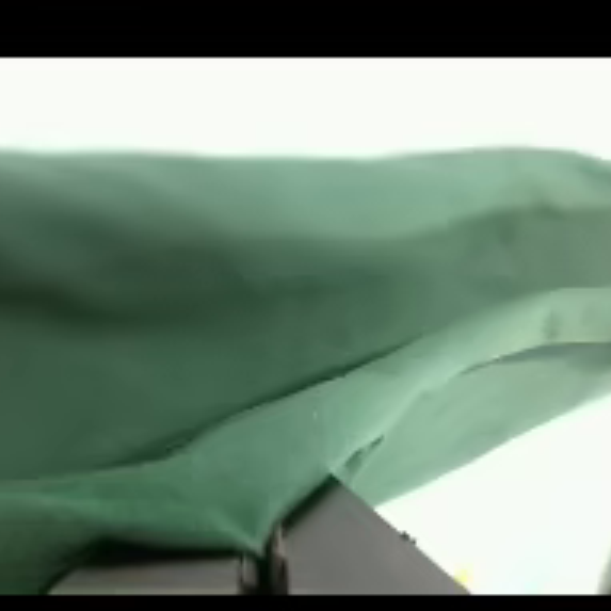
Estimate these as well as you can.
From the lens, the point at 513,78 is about 32.9 cm away.
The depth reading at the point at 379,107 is 27.5 cm.
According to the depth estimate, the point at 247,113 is 23.3 cm from the camera.
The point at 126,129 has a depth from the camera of 20.5 cm.
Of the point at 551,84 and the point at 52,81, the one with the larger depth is the point at 551,84.
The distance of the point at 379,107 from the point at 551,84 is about 11.8 cm.
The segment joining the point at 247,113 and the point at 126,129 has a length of 4.3 cm.
